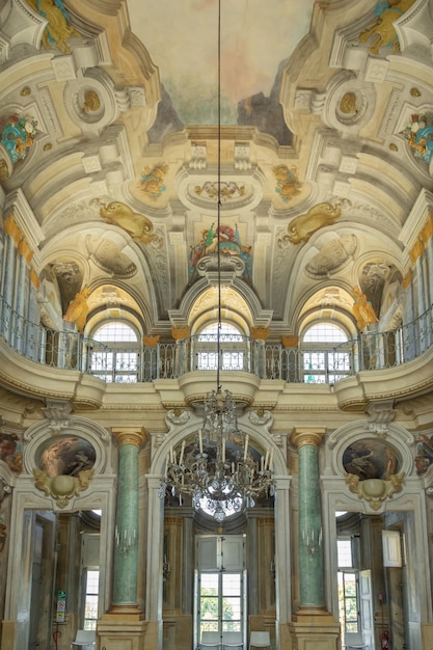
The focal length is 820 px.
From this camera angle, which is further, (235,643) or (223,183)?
(235,643)

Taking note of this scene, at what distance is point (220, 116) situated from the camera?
14820 millimetres

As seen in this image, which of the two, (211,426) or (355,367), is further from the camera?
(355,367)

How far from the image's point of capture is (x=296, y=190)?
16.3 m

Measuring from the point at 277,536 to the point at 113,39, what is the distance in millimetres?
9193

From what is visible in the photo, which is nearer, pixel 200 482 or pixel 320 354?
pixel 200 482

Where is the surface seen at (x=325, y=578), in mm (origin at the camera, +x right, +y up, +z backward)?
(1995, -4646, -15039)

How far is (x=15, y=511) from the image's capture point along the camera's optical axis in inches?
591

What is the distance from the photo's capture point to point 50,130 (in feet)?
46.5

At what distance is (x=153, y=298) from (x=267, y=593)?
25.5 ft

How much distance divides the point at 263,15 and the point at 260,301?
6373mm

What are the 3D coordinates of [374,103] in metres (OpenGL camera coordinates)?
(2.68, 3.76, -13.94)

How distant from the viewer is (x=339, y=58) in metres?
13.2

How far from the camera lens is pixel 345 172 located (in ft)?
51.1

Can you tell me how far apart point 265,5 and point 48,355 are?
8.35 m

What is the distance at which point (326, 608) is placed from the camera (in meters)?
14.8

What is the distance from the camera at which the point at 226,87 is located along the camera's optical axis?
559 inches

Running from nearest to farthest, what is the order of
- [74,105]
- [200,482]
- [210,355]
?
[200,482]
[74,105]
[210,355]

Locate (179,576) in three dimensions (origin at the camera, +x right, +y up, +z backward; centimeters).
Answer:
(-90, -609, -1989)

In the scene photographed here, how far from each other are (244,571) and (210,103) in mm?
11774

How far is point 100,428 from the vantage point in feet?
51.6

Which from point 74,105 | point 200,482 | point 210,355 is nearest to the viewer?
point 200,482

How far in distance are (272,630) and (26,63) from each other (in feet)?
45.4
